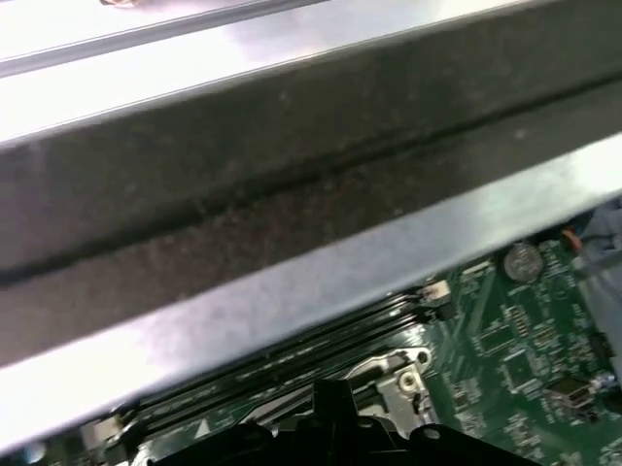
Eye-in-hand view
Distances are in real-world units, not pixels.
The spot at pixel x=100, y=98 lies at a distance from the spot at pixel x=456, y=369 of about 22.2 cm.
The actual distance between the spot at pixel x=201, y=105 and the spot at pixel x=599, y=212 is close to 27.2 cm.
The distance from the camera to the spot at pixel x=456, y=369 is 18.3 cm.
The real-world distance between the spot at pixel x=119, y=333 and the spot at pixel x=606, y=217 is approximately 27.9 cm.
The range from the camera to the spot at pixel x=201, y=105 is 2.7 cm.
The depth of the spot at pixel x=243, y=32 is 21.1 cm.
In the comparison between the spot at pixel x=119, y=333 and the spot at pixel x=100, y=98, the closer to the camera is the spot at pixel x=119, y=333.
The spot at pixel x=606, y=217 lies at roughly 22.9 cm from the camera.
